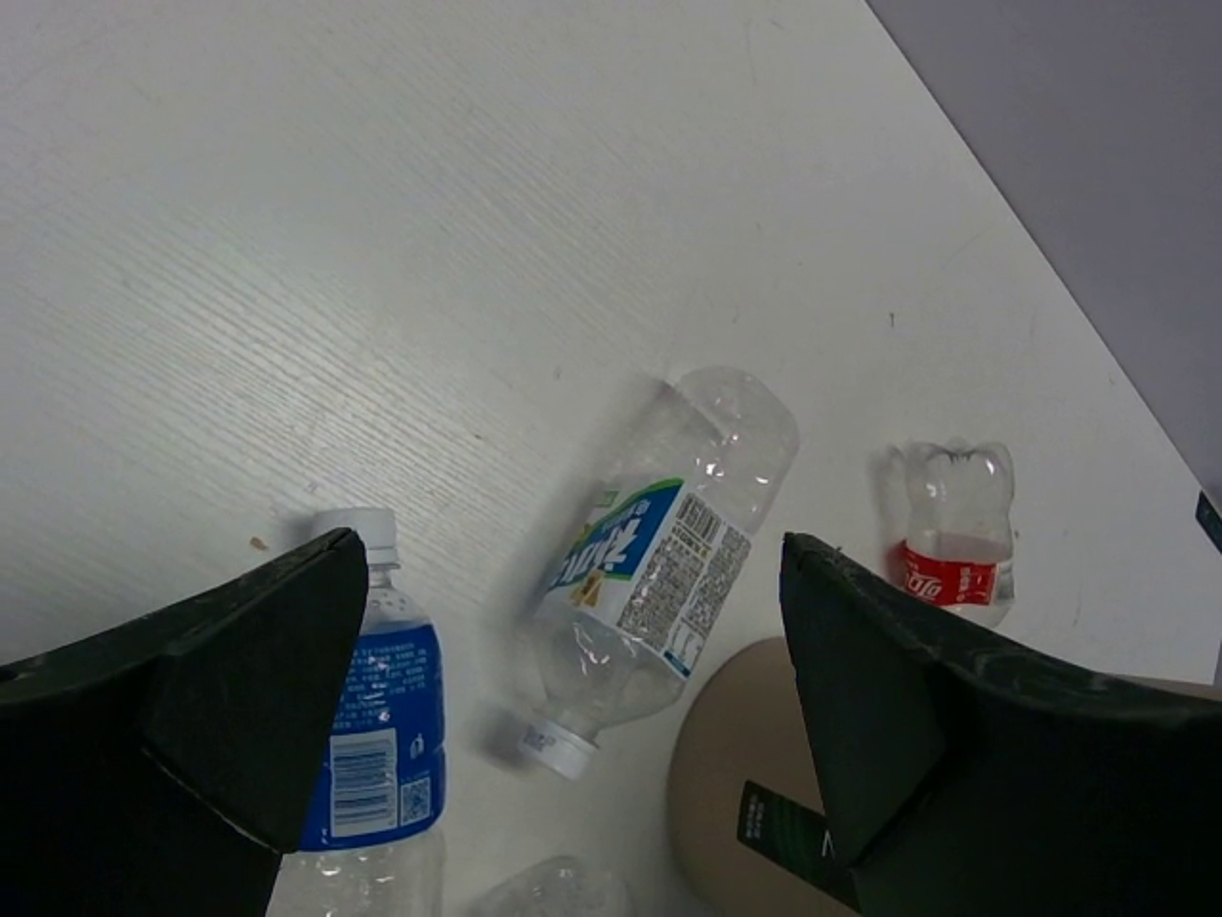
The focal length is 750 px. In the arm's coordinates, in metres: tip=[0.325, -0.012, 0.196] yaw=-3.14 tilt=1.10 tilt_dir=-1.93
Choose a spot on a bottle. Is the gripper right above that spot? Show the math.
Bottle: pixel (631, 610)
Where the gripper would land: (328, 544)
Gap right in the picture ≈ 0.104 m
Gap up in the picture ≈ -0.026 m
Picture right, in the arm's axes = (cos(yaw), sin(yaw)) = (cos(-3.14), sin(-3.14)) = (-1.000, -0.002)
Picture up, in the arm's axes = (-sin(yaw), cos(yaw)) = (0.002, -1.000)
Move = gap right · picture right + gap up · picture up = 0.104 · (-1.000, -0.002) + (-0.026) · (0.002, -1.000) = (-0.104, 0.026) m
New position = tip + move = (0.325, -0.012) + (-0.104, 0.026) = (0.221, 0.014) m
Distance to move = √((-0.104)² + 0.026²) = 0.107 m
Lined up (within 0.02 m)? 0.107 ≥ 0.02, so no
